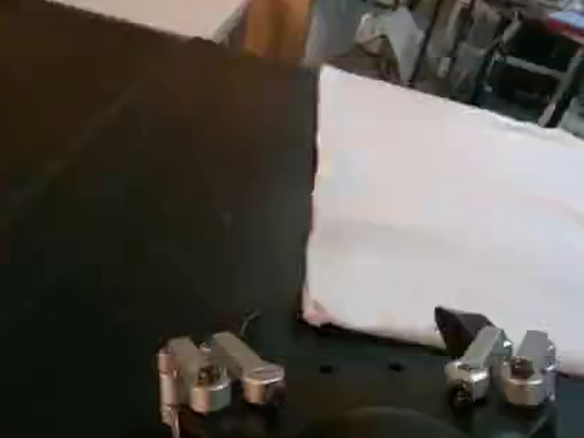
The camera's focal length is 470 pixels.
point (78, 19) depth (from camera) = 60.5 cm
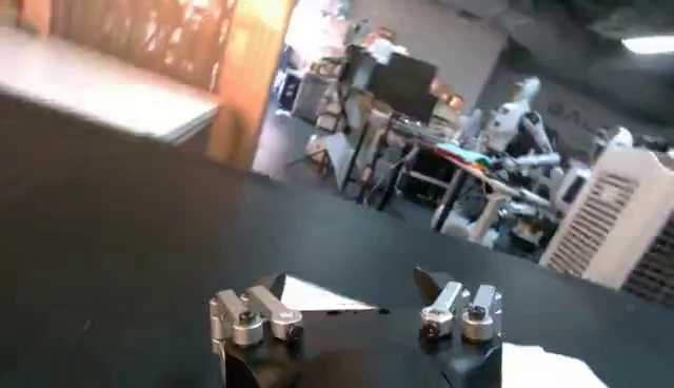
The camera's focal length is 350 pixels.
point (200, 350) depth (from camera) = 23.1 cm
